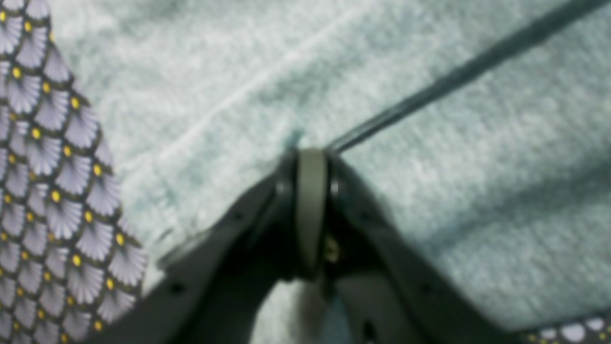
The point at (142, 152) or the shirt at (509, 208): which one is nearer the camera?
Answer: the shirt at (509, 208)
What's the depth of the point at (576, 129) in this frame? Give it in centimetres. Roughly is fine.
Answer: 8 centimeters
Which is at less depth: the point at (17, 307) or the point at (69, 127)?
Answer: the point at (69, 127)
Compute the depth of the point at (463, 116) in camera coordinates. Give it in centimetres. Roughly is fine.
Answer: 9 centimeters
